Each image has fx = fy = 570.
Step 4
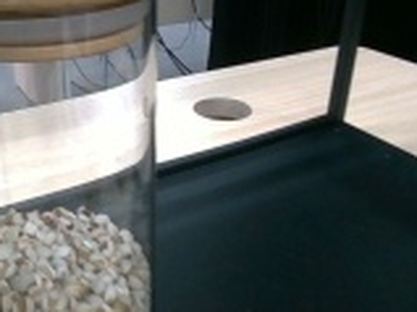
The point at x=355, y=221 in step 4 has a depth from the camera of 0.344 m.
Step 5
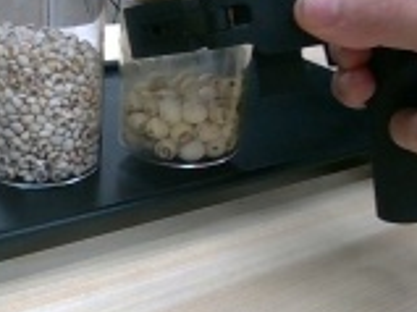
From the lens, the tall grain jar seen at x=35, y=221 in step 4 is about 0.152 m away.
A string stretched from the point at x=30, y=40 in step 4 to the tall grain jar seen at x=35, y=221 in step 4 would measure 0.051 m.
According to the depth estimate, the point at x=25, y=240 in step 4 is 0.154 m from the camera.
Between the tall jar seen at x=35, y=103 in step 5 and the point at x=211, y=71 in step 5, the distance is 0.090 m.
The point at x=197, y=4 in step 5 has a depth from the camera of 0.253 m.
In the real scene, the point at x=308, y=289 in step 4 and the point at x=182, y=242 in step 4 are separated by 0.071 m, point to point.
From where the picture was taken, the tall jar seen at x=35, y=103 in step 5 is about 0.254 m away.
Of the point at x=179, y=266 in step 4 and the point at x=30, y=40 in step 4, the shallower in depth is the point at x=30, y=40 in step 4.
